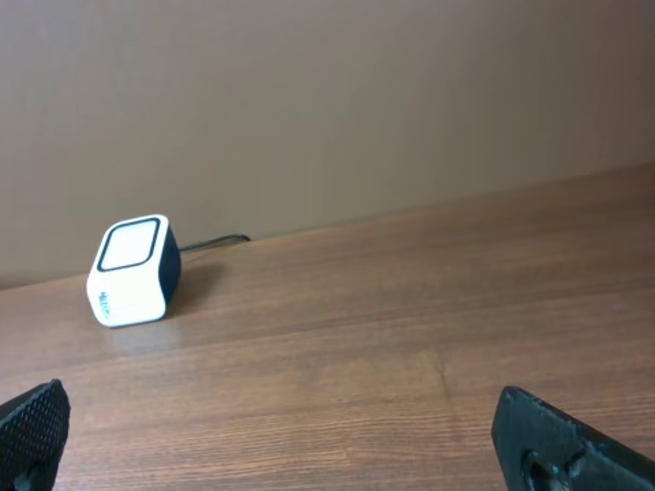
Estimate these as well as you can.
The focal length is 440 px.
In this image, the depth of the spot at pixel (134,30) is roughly 50.9 cm.
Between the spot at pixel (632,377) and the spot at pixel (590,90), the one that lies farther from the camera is the spot at pixel (590,90).
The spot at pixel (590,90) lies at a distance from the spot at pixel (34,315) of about 77.4 cm.
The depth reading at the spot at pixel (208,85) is 54.4 cm.
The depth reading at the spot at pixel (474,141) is 59.5 cm.
